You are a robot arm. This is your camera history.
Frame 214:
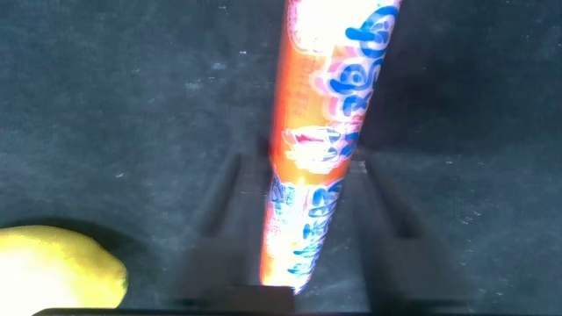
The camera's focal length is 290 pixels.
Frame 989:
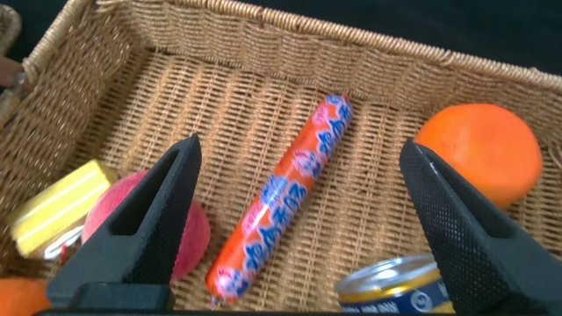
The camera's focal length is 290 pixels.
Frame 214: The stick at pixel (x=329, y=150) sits 0.095 m from the camera.
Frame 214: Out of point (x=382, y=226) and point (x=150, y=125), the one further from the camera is point (x=150, y=125).
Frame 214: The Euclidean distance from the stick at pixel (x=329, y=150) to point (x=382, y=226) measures 0.029 m.
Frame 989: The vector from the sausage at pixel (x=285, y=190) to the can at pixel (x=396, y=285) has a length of 0.087 m.
